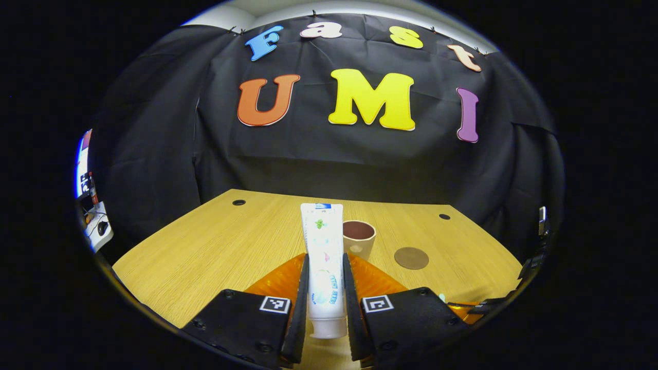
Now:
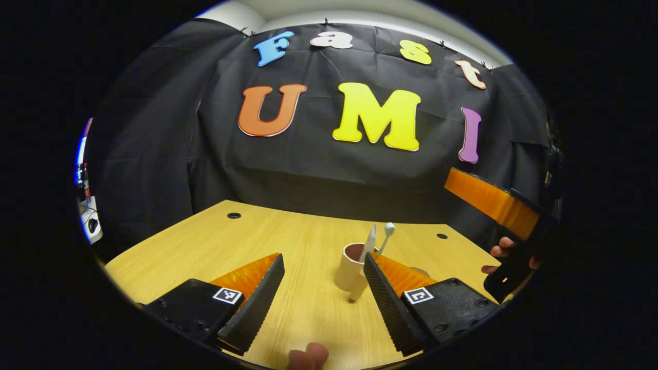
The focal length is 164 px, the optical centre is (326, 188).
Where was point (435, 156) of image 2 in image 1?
[432, 136]
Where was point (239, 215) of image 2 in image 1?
[244, 201]
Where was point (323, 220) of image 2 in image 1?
[324, 202]
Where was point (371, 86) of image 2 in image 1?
[363, 71]
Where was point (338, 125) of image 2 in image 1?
[333, 109]
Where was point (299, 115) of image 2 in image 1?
[295, 103]
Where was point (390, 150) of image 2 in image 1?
[386, 130]
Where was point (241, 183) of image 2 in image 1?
[245, 172]
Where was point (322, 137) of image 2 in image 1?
[318, 122]
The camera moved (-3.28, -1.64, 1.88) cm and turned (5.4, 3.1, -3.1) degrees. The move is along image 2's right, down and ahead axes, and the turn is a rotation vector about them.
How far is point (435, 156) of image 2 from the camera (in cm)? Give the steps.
Match in image 1: (432, 136)
Lens distortion: too large to triangulate
Depth ≈ 56.8 cm
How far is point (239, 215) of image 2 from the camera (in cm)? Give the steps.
Match in image 1: (244, 201)
Lens distortion: too large to triangulate
Depth ≈ 50.5 cm
